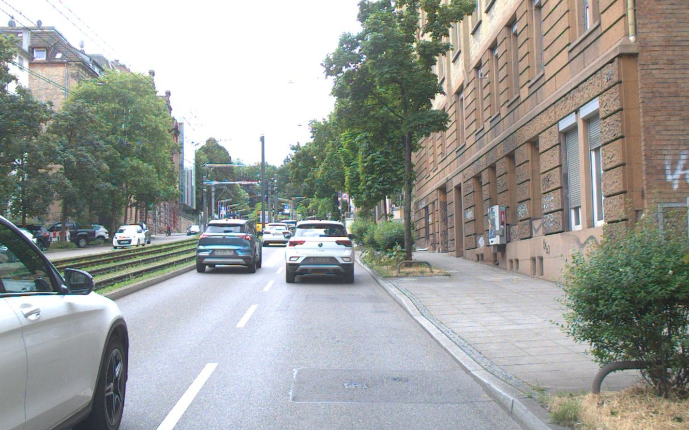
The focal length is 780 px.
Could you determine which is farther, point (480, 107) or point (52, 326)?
point (480, 107)

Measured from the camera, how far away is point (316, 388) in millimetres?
7314

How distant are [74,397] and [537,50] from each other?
16.8m

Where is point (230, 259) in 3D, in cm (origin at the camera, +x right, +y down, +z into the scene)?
(-328, 121, 2242)

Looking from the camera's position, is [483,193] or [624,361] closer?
[624,361]

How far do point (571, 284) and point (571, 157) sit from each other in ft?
37.2

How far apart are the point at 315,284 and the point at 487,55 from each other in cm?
938

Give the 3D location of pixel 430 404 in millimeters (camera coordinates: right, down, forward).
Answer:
(745, 1568, 6771)

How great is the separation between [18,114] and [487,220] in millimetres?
26989

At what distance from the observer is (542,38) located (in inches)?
763

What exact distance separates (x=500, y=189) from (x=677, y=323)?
16578mm

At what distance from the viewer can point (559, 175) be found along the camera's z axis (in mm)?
16892

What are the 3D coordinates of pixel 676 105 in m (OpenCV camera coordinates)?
(5.59, -1.77, 13.24)

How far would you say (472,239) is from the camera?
26.4 metres

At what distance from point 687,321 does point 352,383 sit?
10.4 ft

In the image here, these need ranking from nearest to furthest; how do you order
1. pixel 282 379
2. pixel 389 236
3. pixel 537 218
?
pixel 282 379, pixel 537 218, pixel 389 236

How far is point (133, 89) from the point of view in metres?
65.2

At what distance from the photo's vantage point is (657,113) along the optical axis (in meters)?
12.6

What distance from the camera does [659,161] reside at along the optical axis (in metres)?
13.0

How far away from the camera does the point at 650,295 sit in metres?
5.34

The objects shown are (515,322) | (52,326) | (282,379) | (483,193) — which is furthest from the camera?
(483,193)

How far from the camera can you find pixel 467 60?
87.8ft

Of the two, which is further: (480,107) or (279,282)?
(480,107)
